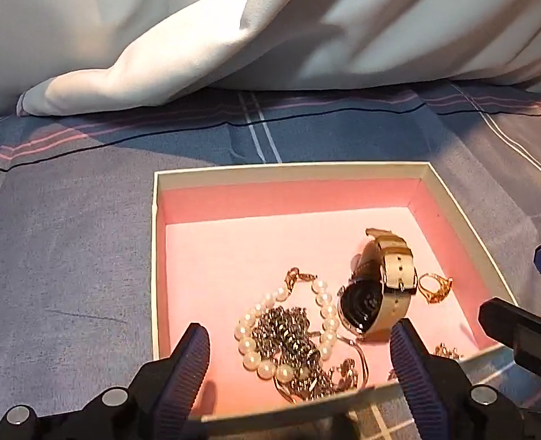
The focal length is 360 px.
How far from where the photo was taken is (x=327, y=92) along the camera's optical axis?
0.378 m

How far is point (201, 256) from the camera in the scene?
23.5 cm

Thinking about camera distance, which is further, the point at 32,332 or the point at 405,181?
the point at 405,181

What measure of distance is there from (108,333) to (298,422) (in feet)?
0.390

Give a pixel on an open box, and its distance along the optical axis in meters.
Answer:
(295, 170), 0.235 meters

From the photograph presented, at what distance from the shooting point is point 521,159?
338 millimetres

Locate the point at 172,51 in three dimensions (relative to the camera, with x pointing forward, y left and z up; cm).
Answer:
(23.1, 7.2, 12.0)

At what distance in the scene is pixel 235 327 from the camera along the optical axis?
0.200 m

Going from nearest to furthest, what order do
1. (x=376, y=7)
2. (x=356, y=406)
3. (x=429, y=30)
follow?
(x=356, y=406), (x=376, y=7), (x=429, y=30)

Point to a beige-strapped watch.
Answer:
(380, 290)

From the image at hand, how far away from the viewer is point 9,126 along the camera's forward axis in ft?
1.064

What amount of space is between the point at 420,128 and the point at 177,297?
11.94 inches

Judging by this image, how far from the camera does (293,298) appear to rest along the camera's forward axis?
0.724 ft

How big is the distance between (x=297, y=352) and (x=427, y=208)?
0.498ft

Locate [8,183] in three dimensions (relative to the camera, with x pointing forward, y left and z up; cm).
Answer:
(27.5, 25.0, 3.7)

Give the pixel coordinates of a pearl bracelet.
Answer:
[263,346]

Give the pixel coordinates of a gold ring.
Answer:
[436,287]

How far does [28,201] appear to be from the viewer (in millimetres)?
259

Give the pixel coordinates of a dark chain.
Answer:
(295,343)

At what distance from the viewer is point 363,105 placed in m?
0.369

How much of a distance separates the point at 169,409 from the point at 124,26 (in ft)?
1.180

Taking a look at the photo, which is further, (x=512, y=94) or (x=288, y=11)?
(x=512, y=94)
